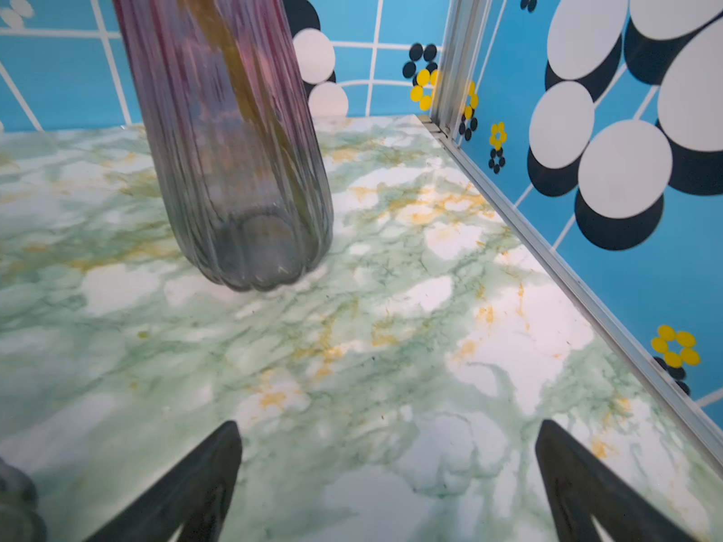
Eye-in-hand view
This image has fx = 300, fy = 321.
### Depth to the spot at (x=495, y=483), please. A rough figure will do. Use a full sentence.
The camera is separated from the spot at (x=495, y=483) by 0.15 metres.

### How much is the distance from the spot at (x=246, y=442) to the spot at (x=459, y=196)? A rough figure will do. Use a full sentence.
A string stretched from the spot at (x=246, y=442) to the spot at (x=459, y=196) would measure 0.27 metres.

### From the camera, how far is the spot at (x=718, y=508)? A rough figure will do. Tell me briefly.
The scene depth at the spot at (x=718, y=508) is 0.14 metres.

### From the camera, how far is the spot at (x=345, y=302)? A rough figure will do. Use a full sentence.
The spot at (x=345, y=302) lies at roughly 0.21 metres from the camera.

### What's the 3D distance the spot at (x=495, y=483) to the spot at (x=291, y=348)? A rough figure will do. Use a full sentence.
The spot at (x=495, y=483) and the spot at (x=291, y=348) sit about 0.13 metres from each other.

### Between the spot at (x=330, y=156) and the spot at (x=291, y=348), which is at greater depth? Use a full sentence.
Of the spot at (x=330, y=156) and the spot at (x=291, y=348), the camera is farther from the spot at (x=330, y=156).

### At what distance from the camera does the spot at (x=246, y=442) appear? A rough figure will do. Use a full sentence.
The z-distance from the camera to the spot at (x=246, y=442) is 0.16 metres.

